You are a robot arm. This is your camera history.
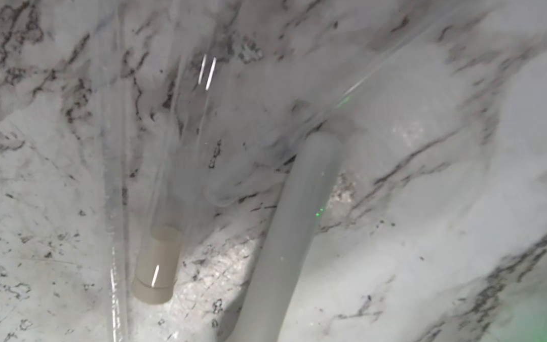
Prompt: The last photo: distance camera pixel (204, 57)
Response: ~10.1 centimeters

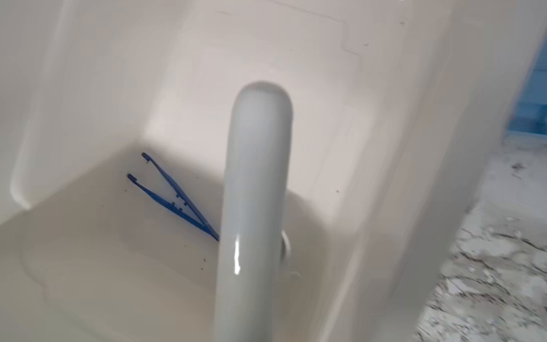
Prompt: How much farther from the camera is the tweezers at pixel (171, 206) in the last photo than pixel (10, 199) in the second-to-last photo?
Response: 19.7 centimeters

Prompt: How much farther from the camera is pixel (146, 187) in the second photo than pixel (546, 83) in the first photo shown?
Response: 20.4 centimeters

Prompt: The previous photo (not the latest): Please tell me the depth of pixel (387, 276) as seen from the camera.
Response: ~12.4 centimeters

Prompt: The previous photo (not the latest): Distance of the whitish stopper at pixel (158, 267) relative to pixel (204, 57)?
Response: ~7.0 centimeters

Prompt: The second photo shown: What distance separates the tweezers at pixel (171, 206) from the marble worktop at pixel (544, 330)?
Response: ~30.2 centimeters

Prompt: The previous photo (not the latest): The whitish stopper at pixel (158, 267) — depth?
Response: ~11.7 centimeters

